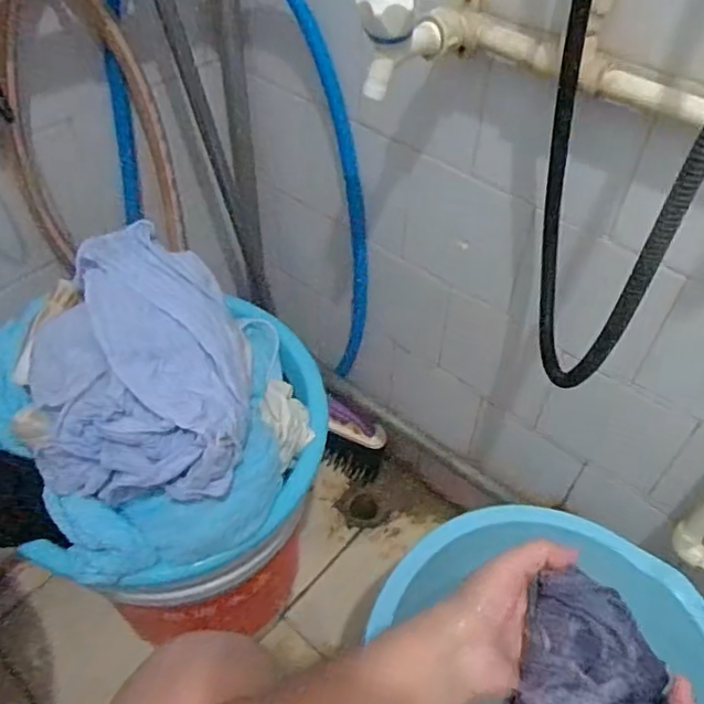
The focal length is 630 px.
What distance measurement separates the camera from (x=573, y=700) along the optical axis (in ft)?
1.230

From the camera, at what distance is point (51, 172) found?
69.3cm

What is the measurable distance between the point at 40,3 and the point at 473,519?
0.634 m

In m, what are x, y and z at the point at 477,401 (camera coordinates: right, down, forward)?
(0.172, 0.067, 0.859)

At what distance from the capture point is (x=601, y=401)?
27.30 inches

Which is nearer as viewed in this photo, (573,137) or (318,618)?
(573,137)

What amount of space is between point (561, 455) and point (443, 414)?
7.55 inches

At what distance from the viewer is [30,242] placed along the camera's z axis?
2.390ft

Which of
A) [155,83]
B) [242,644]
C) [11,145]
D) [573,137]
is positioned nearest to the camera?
[242,644]

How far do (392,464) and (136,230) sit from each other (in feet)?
2.181

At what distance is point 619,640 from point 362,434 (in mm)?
658

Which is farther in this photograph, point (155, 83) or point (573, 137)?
point (155, 83)

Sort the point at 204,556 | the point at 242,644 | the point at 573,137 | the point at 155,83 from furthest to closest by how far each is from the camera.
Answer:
the point at 155,83 → the point at 204,556 → the point at 573,137 → the point at 242,644

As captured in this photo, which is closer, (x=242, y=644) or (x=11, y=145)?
(x=242, y=644)

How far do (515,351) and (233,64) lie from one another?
472 millimetres

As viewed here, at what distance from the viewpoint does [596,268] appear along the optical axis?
0.593 meters

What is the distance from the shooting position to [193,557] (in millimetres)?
568

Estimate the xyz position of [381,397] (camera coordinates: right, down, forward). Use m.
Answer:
(0.046, 0.071, 0.977)

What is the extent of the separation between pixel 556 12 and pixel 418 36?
0.352 ft

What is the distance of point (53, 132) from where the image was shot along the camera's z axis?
0.672 metres

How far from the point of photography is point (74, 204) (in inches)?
28.94

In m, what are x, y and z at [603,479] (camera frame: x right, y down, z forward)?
(0.311, 0.158, 0.772)

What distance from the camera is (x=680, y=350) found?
23.15 inches
